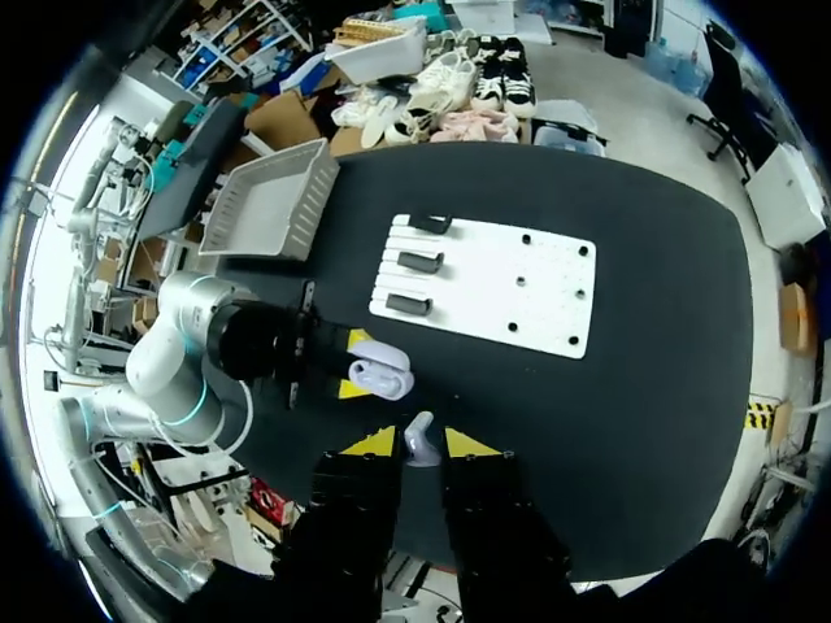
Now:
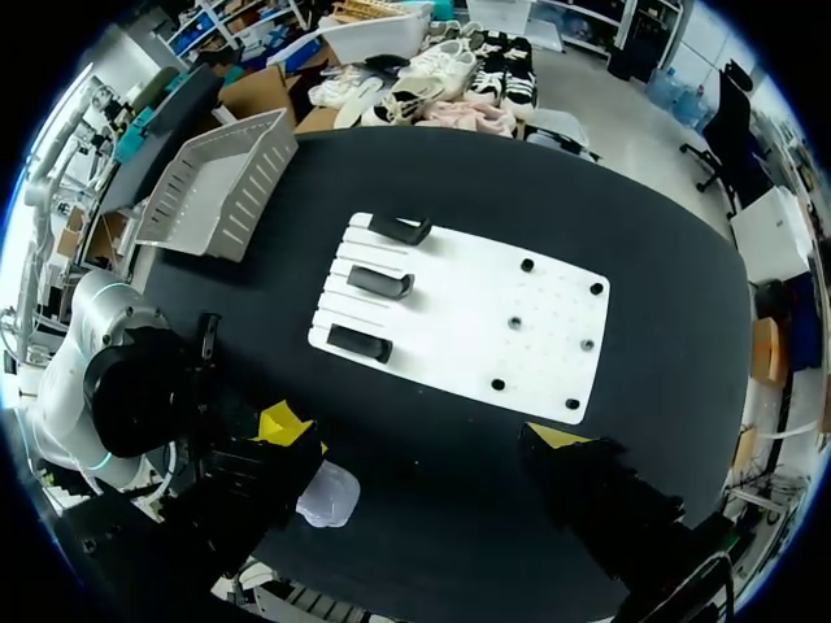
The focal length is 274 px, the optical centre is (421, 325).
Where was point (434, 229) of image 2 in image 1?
[454, 221]
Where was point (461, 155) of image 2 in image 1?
[470, 162]
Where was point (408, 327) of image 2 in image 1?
[443, 292]
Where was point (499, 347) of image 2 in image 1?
[510, 300]
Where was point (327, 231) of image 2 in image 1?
[376, 230]
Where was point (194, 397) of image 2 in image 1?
[295, 336]
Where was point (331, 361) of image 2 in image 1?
[389, 323]
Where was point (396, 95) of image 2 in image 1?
[411, 112]
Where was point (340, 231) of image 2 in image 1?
[386, 229]
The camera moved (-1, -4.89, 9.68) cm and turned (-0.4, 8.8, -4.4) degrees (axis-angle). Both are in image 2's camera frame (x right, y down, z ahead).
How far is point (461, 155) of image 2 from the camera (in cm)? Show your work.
Match in image 1: (470, 162)
Lens distortion: too large to triangulate
Estimated depth ~ 29.8 cm
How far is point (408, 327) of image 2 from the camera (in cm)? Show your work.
Match in image 1: (443, 292)
Lens distortion: small
Without the rotation = (443, 292) rotated by (0.4, -8.8, 4.4) degrees = (403, 290)
Disparity in y = 290 - 327 = -37 px
Pixels from centre = 290 - 325 = -35 px
Depth = (focal length * move down - pixels from centre * move ahead) / disparity = (274 * (-4.89) - (-35) * 9.68) / (-37) = (-1339.86 - (-338.8)) / (-37) = -1001.06 / (-37) = 27.1 cm
